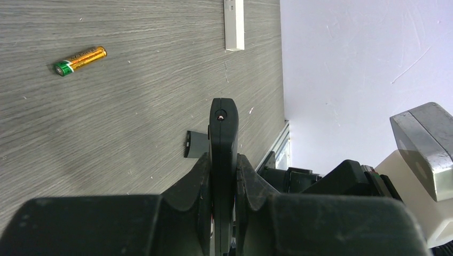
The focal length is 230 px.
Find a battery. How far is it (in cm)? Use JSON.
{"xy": [65, 66], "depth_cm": 17.3}
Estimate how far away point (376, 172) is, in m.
0.169
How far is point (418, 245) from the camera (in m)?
0.030
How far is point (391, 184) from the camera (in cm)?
15.4
